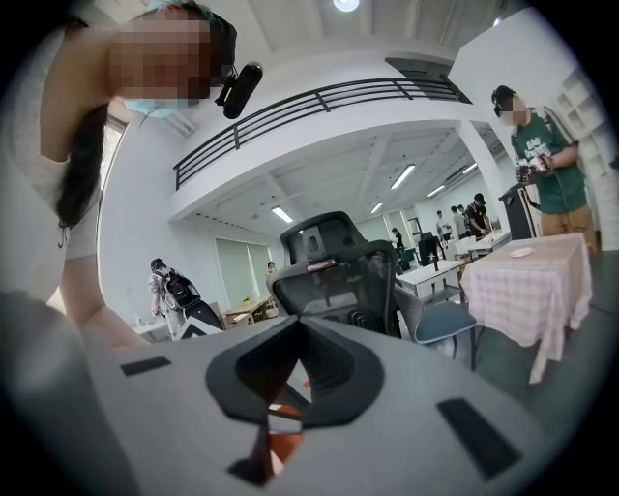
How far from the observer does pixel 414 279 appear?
4.547 feet

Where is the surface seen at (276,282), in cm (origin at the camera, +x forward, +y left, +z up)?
(56.3, 11.4, -14.0)

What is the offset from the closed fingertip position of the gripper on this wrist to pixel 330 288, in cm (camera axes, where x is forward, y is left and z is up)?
(42.3, -10.2, -10.1)

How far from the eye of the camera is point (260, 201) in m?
2.970

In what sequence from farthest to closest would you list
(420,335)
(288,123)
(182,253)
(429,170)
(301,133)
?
(429,170), (182,253), (288,123), (301,133), (420,335)

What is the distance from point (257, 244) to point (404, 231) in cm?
461.3

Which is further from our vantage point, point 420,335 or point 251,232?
point 251,232

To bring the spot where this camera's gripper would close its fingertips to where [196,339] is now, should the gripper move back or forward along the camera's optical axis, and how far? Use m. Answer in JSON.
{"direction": "back", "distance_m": 0.045}

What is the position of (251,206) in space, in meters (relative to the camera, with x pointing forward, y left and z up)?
(3.083, 1.178, 0.894)

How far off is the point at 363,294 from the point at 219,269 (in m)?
3.261

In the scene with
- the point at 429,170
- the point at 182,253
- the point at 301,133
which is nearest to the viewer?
the point at 301,133

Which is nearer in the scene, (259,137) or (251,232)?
(259,137)

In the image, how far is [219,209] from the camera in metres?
2.791

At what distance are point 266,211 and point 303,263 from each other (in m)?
3.264

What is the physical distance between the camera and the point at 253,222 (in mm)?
3854

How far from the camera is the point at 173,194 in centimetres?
200.0

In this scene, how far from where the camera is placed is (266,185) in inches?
99.32

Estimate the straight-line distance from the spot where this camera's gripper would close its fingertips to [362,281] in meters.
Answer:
0.461

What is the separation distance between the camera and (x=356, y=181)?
312.8 centimetres

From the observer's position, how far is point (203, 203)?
2007mm

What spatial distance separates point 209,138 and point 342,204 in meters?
3.679

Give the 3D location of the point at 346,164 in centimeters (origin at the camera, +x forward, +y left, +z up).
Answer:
(249.5, -79.2, 156.9)

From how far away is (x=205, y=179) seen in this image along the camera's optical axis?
1.851 meters

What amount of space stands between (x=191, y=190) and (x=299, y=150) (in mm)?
1799

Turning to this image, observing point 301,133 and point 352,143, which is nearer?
point 301,133

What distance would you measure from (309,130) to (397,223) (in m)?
3.546

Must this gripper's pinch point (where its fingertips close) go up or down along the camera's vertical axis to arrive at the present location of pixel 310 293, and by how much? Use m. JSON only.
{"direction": "down", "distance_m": 0.126}
